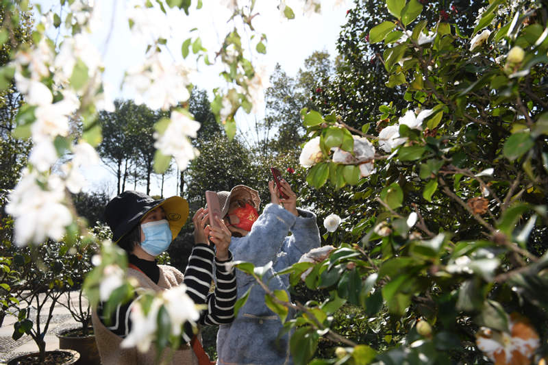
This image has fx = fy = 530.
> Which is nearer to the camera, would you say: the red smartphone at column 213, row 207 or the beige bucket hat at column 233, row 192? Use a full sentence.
Between the red smartphone at column 213, row 207 and the beige bucket hat at column 233, row 192, the one that comes first in depth is the red smartphone.
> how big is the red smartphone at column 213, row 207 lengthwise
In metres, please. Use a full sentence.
The estimated length of the red smartphone at column 213, row 207 is 0.135 m.
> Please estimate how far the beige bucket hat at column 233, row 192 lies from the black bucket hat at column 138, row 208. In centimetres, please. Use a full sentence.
Taking depth into account, the beige bucket hat at column 233, row 192 and the black bucket hat at column 138, row 208 are 44.0 cm apart.
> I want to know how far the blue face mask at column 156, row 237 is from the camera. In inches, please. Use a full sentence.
The z-distance from the camera to the blue face mask at column 156, row 237 is 81.0 in.
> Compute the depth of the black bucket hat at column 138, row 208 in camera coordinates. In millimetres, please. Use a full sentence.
Relative to the camera, the black bucket hat at column 138, row 208 sits at a depth of 2017 mm.
